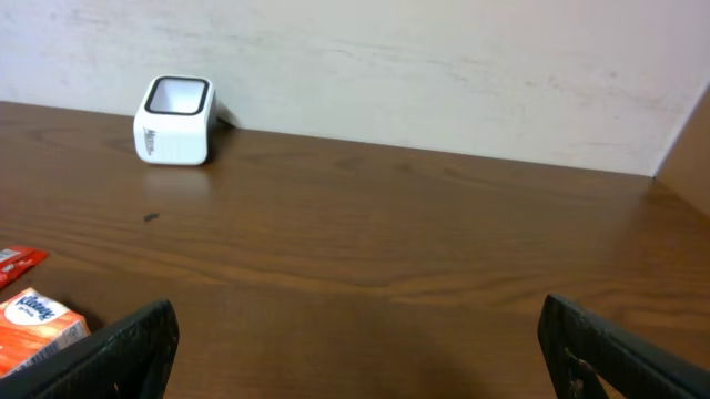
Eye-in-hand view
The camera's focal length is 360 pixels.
To get farther from the white barcode scanner, which way should the gripper slide sideways in the camera's view, left or right? -> right
If air were blown at the white barcode scanner from the outside inward toward the photo's middle, which way would the white barcode scanner be pushed, right or left? -> right
Trimming the picture strip by strip from its top, does the small orange packet near (42, 327) survive longer than the white barcode scanner? -> yes
If this photo were rotated 360 degrees, which side would the small orange packet near (42, 327) be on, right or left? -> left
